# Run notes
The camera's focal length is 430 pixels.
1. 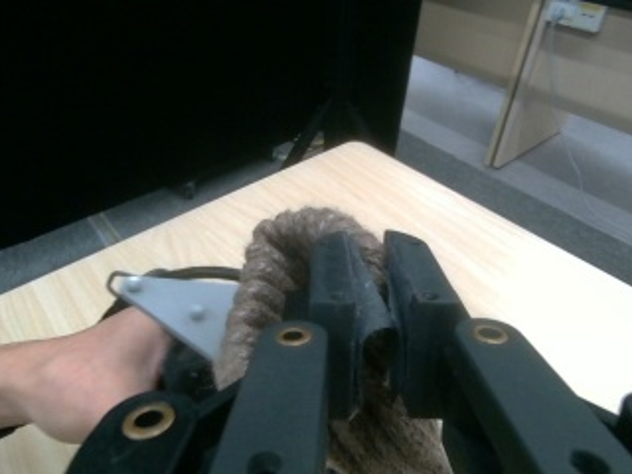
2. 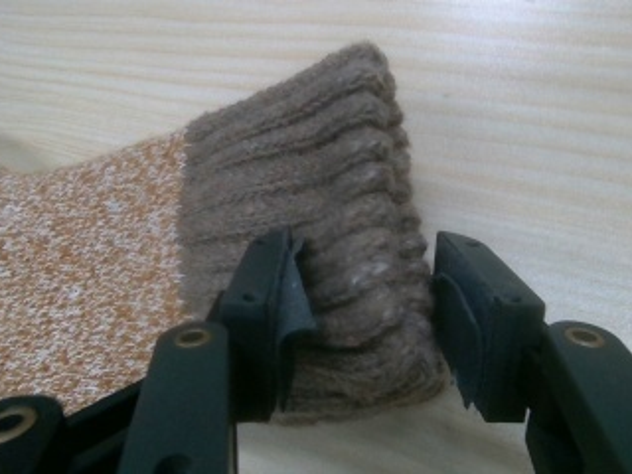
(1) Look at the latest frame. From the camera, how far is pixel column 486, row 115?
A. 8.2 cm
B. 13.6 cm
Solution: B
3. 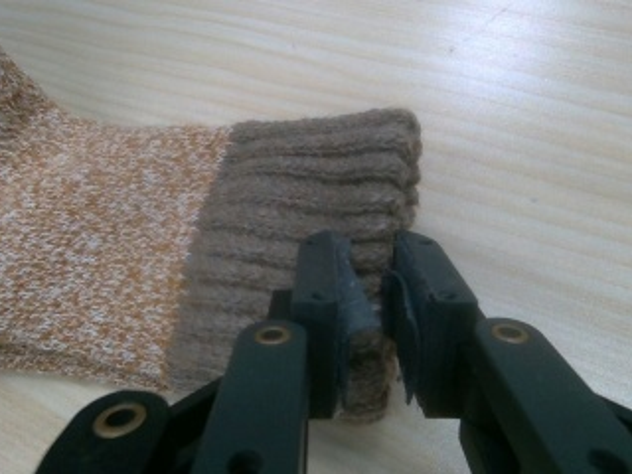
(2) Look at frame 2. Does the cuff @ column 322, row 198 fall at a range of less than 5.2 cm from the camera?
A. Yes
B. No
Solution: B
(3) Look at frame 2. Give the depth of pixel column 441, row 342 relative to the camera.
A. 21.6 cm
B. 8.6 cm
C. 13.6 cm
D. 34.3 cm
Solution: B
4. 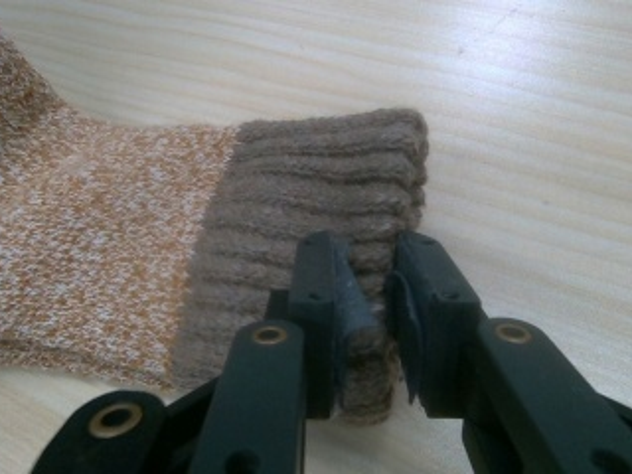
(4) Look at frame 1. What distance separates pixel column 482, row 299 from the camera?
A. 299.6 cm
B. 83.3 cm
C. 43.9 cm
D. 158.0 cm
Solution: C
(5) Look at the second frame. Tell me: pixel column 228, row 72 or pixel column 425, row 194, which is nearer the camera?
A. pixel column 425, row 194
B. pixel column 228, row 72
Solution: A
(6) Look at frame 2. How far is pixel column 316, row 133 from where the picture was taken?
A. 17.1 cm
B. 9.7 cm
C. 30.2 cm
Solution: B
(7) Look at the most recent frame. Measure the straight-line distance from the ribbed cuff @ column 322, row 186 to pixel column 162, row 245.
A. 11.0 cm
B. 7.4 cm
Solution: B
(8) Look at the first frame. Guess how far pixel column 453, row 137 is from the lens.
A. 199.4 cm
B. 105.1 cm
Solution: A
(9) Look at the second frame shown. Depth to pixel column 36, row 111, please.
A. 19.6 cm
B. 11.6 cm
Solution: A
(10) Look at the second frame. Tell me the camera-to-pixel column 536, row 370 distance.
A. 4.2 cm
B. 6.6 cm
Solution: B
